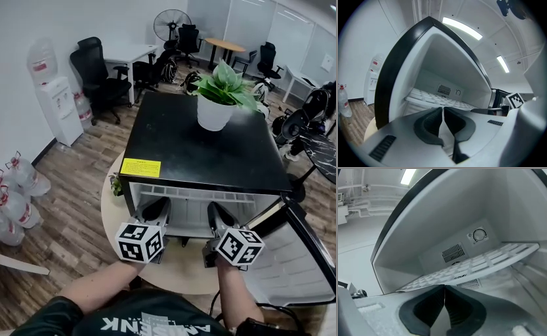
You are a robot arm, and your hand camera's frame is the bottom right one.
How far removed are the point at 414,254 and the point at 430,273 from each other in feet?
0.40

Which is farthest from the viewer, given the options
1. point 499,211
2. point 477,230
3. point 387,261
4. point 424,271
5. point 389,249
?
point 424,271

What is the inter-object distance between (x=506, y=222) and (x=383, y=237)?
0.811 ft

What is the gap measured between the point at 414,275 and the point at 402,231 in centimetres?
24.7

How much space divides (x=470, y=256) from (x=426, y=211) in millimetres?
214

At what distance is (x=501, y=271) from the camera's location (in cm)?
20.2

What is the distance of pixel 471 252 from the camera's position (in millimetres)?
245

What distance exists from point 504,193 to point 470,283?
0.28 metres

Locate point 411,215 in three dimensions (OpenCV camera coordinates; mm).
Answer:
(-43, -50, 87)

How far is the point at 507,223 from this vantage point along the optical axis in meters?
0.11

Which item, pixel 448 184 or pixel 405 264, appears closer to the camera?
pixel 448 184

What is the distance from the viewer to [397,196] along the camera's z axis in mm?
1635

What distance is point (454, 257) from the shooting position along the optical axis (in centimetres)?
27.9

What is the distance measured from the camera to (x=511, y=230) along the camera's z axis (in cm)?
10.3

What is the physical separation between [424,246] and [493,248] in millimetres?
235

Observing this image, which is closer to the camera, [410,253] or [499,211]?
[499,211]

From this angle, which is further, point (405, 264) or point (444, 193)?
point (405, 264)

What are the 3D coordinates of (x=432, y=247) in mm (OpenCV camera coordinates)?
(-43, -22, 305)

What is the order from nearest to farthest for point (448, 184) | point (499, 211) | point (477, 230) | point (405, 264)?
point (448, 184)
point (499, 211)
point (477, 230)
point (405, 264)

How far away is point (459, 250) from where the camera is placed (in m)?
0.26

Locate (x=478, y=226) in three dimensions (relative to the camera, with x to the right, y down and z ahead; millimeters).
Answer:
(123, -88, 218)

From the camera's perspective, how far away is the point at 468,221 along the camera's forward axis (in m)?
0.20

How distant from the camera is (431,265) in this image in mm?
331
